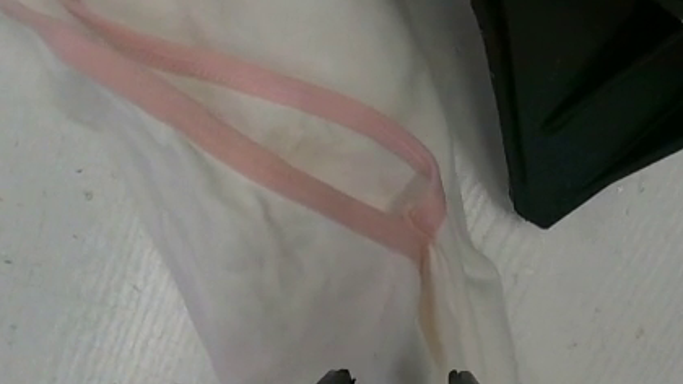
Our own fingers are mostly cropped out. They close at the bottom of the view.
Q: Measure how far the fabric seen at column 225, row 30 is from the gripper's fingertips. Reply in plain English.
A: The fingertips are 4.1 in from the fabric.
